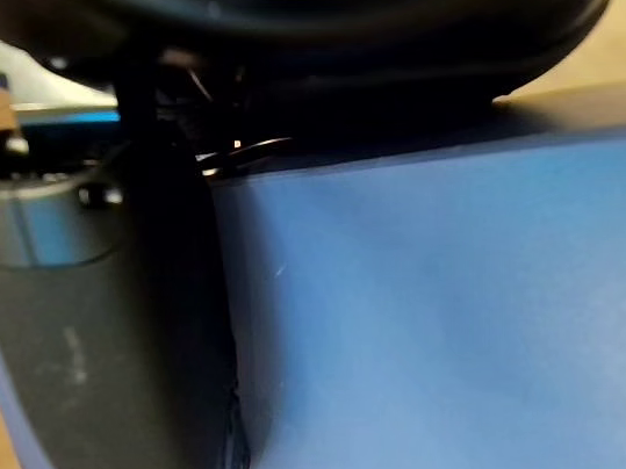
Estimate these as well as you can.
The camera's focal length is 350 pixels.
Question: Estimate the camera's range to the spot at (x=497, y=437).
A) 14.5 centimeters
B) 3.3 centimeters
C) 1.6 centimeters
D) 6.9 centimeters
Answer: D

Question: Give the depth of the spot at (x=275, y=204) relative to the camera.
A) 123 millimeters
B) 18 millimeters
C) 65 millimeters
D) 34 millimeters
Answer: C

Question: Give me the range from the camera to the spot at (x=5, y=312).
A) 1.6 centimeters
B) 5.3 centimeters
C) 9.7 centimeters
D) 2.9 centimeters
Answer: B

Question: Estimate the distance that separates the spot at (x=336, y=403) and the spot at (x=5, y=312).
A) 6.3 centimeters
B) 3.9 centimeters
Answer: A

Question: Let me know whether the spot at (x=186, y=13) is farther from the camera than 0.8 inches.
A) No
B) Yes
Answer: B

